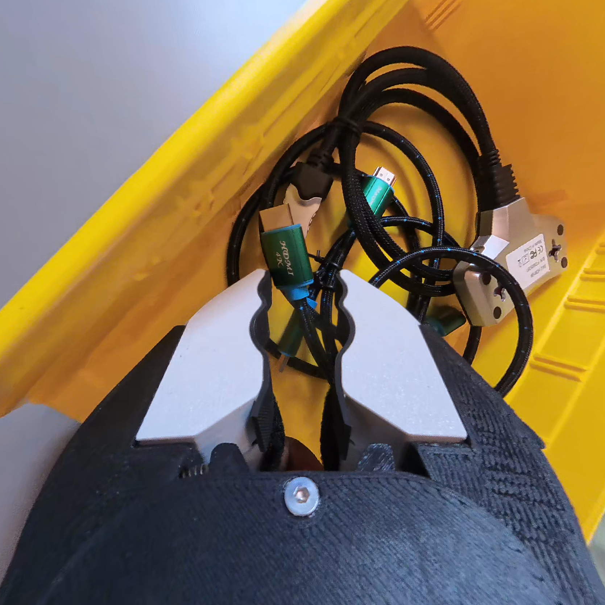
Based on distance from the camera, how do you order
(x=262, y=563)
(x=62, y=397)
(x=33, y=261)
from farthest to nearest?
(x=33, y=261) > (x=62, y=397) > (x=262, y=563)

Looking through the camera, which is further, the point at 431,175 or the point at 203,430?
the point at 431,175

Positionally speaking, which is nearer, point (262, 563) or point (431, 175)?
point (262, 563)

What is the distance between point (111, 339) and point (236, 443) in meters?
0.077

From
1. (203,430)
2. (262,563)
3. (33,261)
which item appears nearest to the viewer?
(262,563)

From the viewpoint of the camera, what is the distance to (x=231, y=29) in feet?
0.485

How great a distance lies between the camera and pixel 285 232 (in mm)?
127

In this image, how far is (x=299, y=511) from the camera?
1.97 inches

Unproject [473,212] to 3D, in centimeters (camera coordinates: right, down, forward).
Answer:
(13.0, -6.9, 21.9)

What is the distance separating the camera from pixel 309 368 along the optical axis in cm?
17.8

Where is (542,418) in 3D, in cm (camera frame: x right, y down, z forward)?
(13.4, 6.4, 16.4)

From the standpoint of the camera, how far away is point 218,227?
0.152 metres

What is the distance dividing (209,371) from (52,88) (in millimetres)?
148

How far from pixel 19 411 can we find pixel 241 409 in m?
0.135

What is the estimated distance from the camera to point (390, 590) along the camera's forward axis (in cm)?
4.1

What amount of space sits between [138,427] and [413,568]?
0.058m

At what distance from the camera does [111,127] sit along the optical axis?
13.5cm

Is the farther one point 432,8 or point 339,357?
point 432,8

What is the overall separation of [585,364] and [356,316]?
15.9cm

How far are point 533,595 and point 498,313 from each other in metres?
0.157

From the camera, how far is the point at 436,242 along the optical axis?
18.6 centimetres

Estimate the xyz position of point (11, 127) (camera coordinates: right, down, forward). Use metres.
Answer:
(-0.123, -0.074, 0.122)

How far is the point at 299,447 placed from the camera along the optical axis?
169mm
